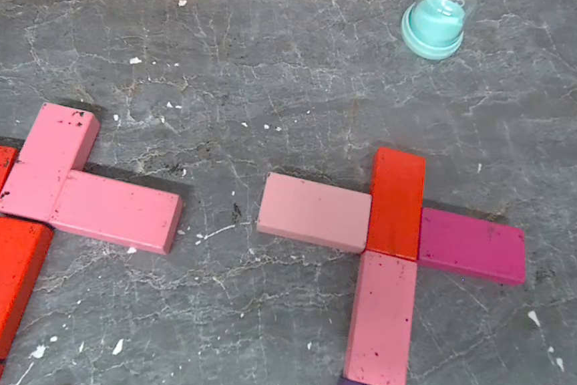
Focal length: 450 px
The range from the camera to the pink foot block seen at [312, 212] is 9.7 inches.
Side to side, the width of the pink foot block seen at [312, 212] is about 1.2 inches.
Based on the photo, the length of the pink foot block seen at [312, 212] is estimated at 2.3 inches.
